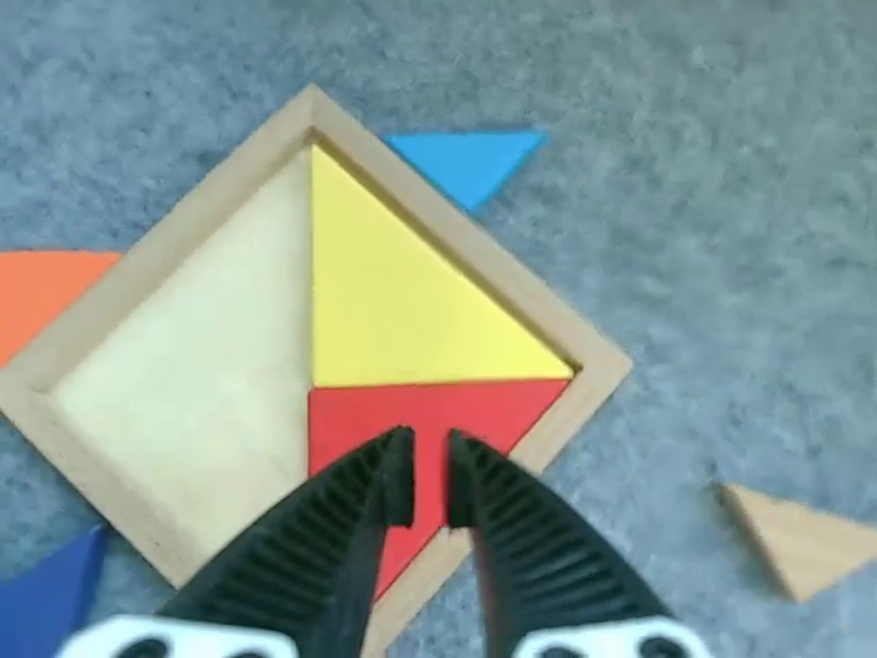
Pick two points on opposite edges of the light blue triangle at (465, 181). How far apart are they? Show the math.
Physical size ~ 2.3 cm
Opposite edges: (464, 132), (466, 209)
Size in the image = sqrt((466 - 464)**2 + (209 - 132)**2) = 77 px
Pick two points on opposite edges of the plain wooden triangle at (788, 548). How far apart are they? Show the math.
Physical size ~ 2.1 cm
Opposite edges: (778, 584), (802, 504)
Size in the image = sqrt((802 - 778)**2 + (584 - 504)**2) = 84 px
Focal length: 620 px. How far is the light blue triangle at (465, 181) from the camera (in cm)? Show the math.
Distance = focal length * physical size / size in the image = 620 * 2.3 / 77 = 18.5 cm
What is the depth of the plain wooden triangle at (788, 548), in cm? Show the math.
Distance = focal length * physical size / size in the image = 620 * 2.1 / 84 = 15.5 cm
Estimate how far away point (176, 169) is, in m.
0.17
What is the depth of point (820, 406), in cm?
17.1
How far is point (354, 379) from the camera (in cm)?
16.0
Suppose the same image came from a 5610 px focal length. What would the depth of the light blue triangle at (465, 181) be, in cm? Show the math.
Distance = focal length * physical size / size in the image = 5610 * 2.3 / 77 = 167.6 cm
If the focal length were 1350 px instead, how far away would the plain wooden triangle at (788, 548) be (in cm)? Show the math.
Distance = focal length * physical size / size in the image = 1350 * 2.1 / 84 = 33.8 cm
